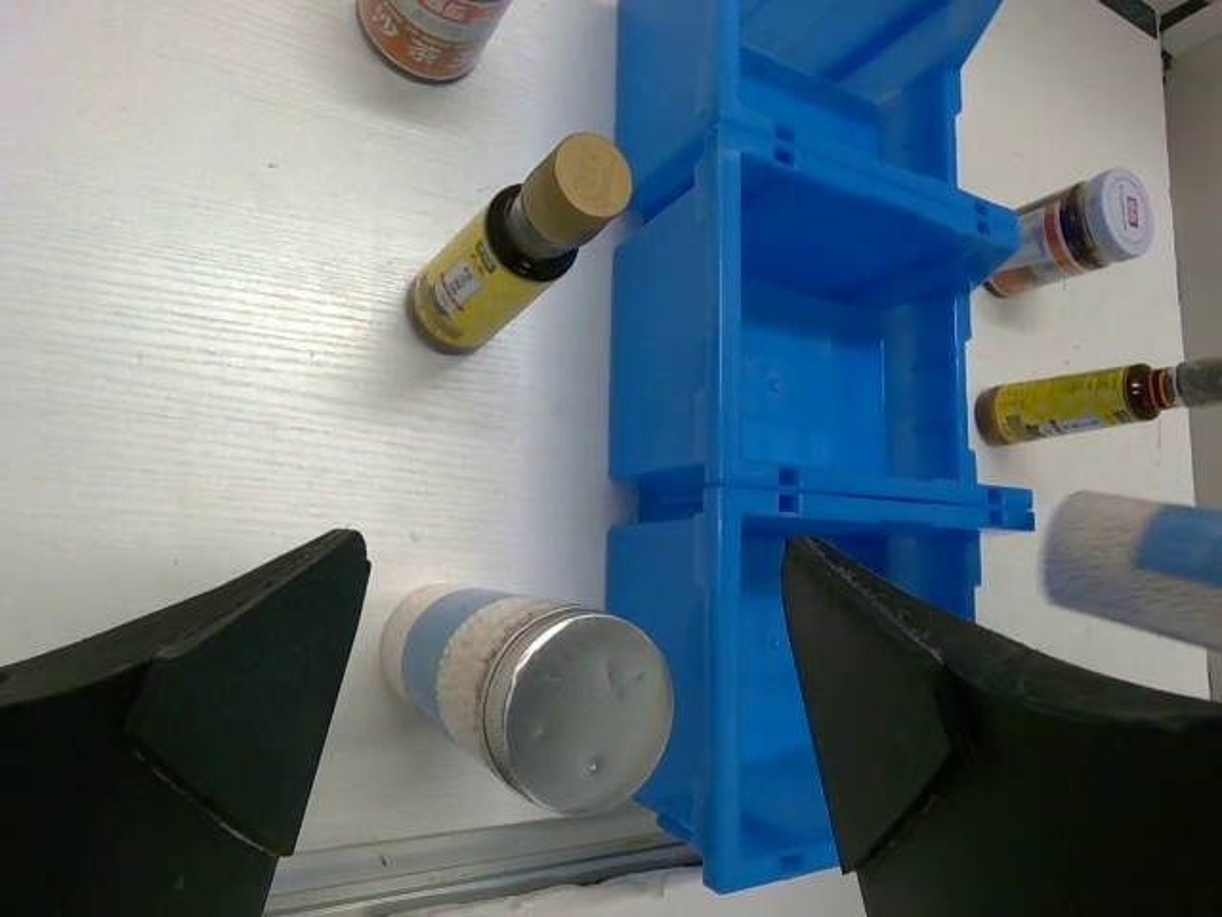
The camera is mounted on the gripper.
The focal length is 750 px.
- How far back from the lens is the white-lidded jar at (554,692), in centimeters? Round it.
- 21 centimeters
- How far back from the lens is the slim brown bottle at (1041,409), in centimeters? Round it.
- 50 centimeters
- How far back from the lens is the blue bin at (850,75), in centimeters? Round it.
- 49 centimeters
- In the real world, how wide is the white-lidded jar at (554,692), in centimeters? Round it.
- 5 centimeters
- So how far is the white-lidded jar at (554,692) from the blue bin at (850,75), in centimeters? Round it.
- 46 centimeters
